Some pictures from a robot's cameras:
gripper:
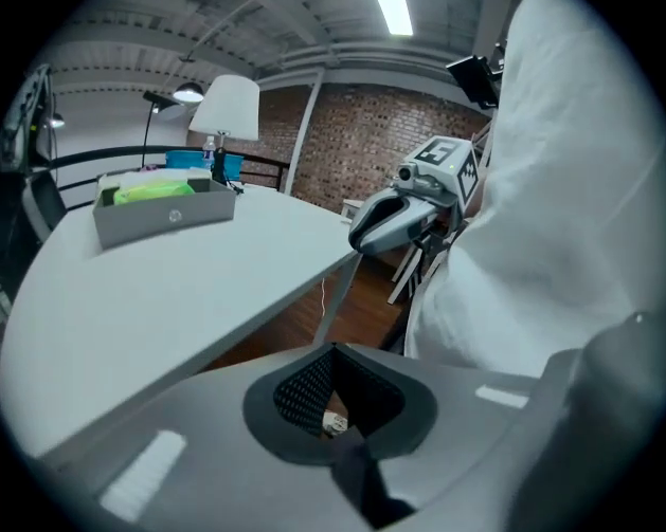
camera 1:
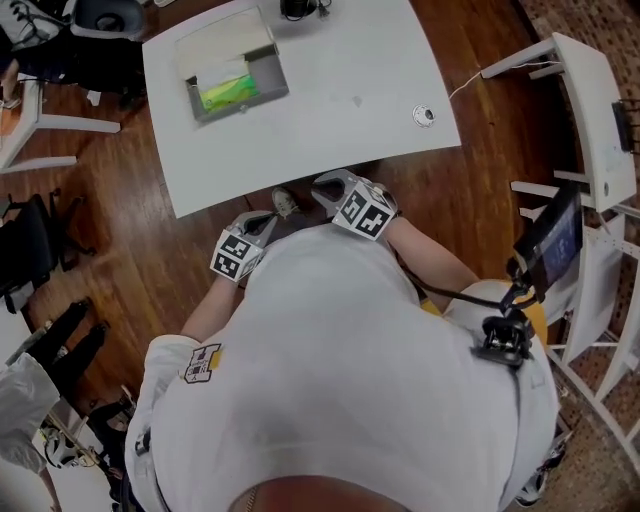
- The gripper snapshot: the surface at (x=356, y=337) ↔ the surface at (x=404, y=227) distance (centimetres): 103
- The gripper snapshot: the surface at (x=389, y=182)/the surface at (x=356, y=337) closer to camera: surface at (x=356, y=337)
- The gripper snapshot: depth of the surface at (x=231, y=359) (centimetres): 70
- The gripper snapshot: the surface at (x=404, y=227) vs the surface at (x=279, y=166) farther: surface at (x=279, y=166)
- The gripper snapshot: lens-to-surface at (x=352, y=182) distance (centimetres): 193
